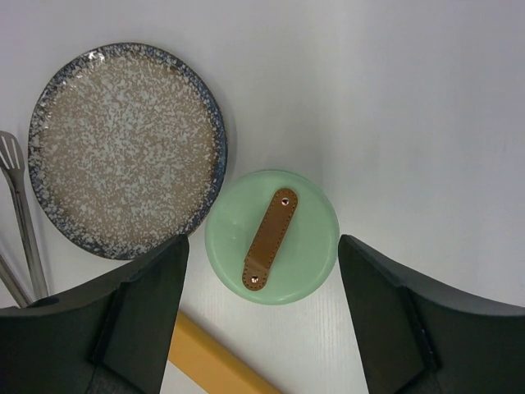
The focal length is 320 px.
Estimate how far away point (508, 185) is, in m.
0.371
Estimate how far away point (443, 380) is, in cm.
6.7
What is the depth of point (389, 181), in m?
0.387
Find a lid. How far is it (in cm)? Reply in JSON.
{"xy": [305, 258], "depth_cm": 24.2}
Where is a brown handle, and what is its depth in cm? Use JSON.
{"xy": [261, 254], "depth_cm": 22.8}
